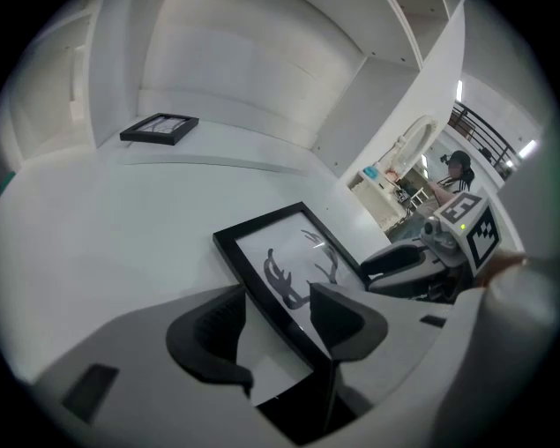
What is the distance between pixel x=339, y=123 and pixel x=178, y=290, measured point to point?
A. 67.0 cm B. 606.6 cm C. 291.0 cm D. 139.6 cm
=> A.
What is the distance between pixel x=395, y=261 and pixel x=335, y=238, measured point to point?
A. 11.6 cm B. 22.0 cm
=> A.
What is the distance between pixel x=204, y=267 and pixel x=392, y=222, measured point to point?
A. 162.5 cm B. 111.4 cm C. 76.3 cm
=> B.
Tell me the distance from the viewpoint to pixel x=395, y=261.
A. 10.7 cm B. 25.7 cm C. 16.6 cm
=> C.
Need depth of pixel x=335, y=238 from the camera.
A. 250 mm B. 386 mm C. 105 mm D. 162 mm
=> D.
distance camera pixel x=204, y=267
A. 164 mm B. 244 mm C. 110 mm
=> C.
